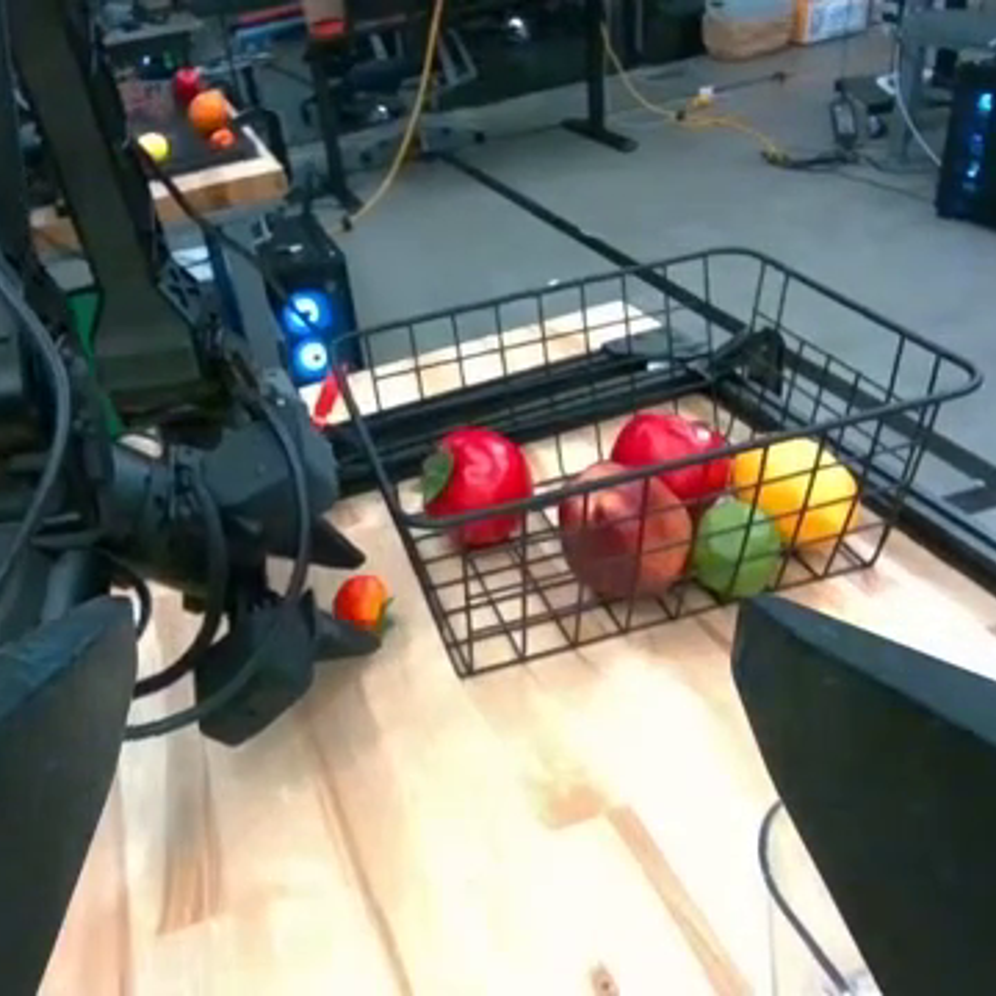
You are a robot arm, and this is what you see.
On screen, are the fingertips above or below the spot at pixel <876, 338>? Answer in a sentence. The fingertips appear below the spot at pixel <876, 338> in the image.
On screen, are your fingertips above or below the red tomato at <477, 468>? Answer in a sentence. In the image, the fingertips are below the red tomato at <477, 468>.
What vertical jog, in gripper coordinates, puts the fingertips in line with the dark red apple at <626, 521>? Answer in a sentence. The gripper's vertical error to the dark red apple at <626, 521>, expressed in its own frame, is 4.8 inches down.
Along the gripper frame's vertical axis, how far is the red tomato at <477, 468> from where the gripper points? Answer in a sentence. For the arm to point straight at the red tomato at <477, 468>, its up/down shift in the tool frame is 4.7 inches down.
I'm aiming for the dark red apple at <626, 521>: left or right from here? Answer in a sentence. For alignment with the dark red apple at <626, 521>, the direction of travel is right.
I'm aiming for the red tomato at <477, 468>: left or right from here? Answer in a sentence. For alignment with the red tomato at <477, 468>, the direction of travel is right.
